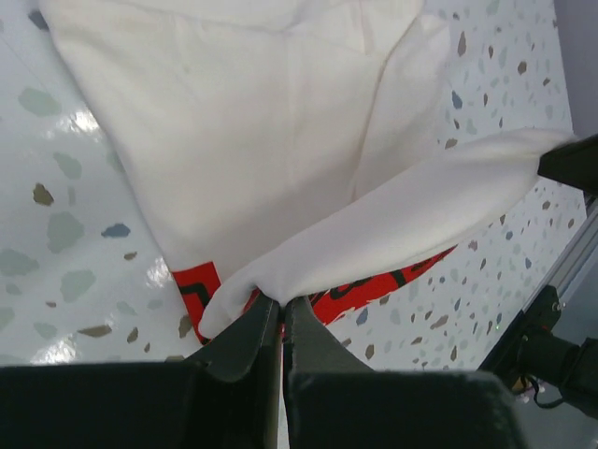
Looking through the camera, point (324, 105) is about 0.28 m away.
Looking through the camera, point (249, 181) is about 0.26 m away.
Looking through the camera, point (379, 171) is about 0.31 m away.
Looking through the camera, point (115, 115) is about 0.21 m away.
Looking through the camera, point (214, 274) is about 0.26 m away.
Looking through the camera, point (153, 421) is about 0.03 m away.
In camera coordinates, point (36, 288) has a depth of 0.21 m.
